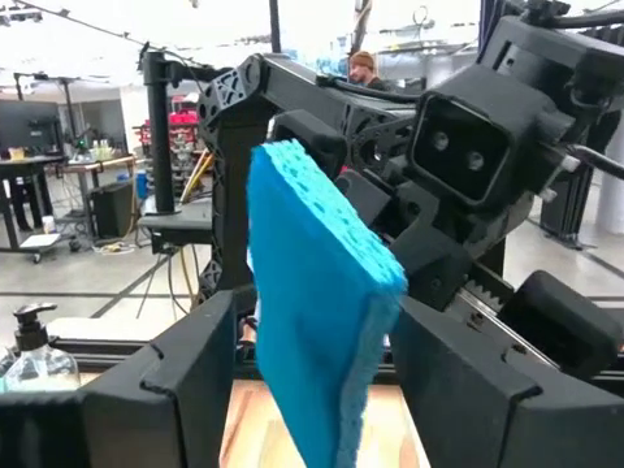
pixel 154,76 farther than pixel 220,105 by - 0.452 m.
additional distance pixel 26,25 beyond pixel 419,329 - 3.667 m.
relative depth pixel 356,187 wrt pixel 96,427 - 0.212 m.
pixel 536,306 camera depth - 0.209 m.
